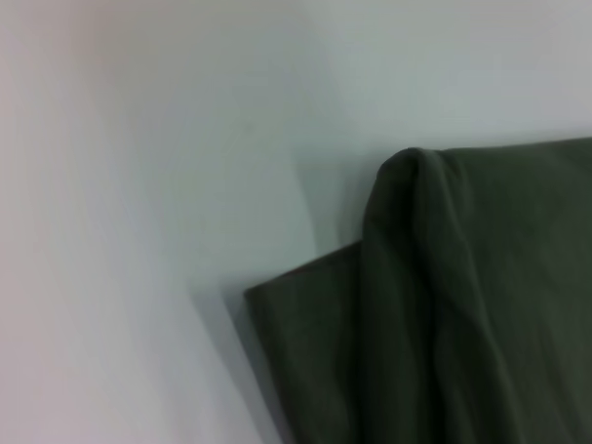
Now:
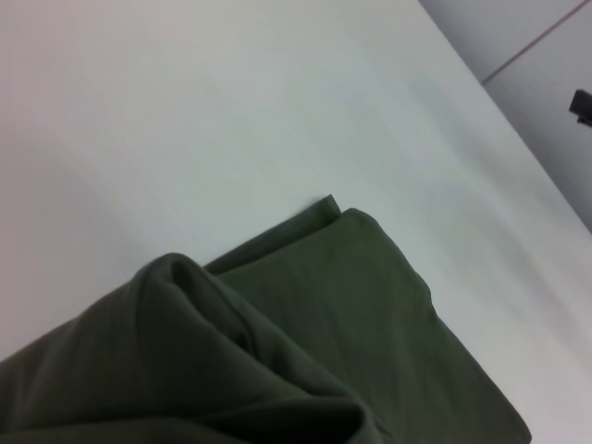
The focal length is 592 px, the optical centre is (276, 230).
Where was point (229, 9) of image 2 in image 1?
out of view
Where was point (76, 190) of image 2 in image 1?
[475, 22]
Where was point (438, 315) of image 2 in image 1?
out of view
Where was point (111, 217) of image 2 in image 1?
[503, 56]
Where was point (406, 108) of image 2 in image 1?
out of view
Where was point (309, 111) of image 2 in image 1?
out of view
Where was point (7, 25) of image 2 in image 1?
out of view
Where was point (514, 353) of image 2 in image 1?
out of view
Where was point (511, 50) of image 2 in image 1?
out of view
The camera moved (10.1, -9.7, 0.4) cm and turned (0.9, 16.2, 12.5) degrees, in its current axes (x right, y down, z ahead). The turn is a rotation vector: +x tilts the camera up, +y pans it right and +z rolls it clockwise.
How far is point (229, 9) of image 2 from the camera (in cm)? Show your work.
In image 1: out of view, so can't triangulate
Depth by eye ~ 53.4 cm
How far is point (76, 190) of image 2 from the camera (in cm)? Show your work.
In image 1: (475, 22)
Lens distortion: small
With the camera's turn undone = (475, 22) rotated by (-0.9, -16.2, -12.5) degrees = (256, 22)
Disparity in x = 256 - 76 = 180 px
Pixels from centre = 256 - 276 = -20 px
Depth = (focal length * move right - pixels from centre * move ahead) / disparity = (592 * 10.1 - (-20) * 0.4) / 180 = (5979.2 - (-8)) / 180 = 5987.2 / 180 = 33.3 cm
